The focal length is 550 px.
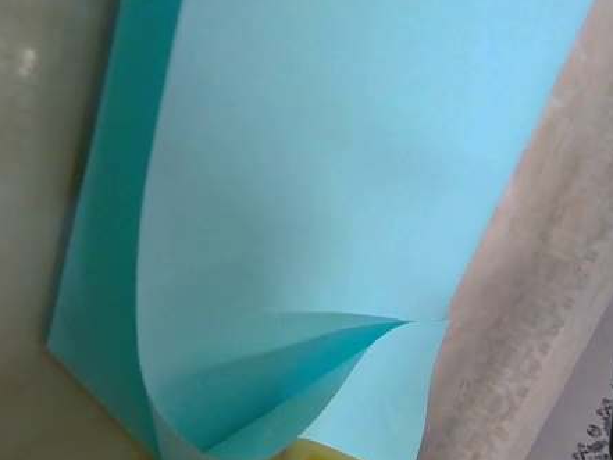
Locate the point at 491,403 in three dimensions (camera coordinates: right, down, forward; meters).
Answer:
(0.087, 0.082, 0.256)

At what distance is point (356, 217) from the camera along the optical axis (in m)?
0.086

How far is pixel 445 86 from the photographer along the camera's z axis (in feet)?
0.301

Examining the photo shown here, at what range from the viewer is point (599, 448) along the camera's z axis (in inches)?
23.28

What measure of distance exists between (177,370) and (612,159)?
224mm

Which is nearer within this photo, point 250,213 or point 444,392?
point 250,213

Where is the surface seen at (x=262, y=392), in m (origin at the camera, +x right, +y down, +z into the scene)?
(-0.007, 0.025, 0.083)

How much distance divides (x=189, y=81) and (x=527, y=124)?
98 mm

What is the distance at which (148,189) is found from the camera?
52mm

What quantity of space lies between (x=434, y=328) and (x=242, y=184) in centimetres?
7.7

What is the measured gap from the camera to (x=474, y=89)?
100 millimetres

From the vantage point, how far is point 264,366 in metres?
0.081

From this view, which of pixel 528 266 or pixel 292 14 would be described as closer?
pixel 292 14

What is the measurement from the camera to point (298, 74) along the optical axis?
63mm

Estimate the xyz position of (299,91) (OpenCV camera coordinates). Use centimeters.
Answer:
(-0.1, -1.6, 6.5)

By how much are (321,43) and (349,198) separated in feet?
0.080

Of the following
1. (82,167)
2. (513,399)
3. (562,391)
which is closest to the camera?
(82,167)

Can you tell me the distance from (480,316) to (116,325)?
13.8cm

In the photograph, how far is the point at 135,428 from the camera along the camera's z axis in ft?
0.208

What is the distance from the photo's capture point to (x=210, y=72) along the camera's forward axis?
0.174 ft

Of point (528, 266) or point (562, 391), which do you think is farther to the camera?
point (562, 391)

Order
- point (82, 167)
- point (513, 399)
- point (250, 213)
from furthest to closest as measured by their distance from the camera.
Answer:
point (513, 399) → point (250, 213) → point (82, 167)

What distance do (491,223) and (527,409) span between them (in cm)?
29.9
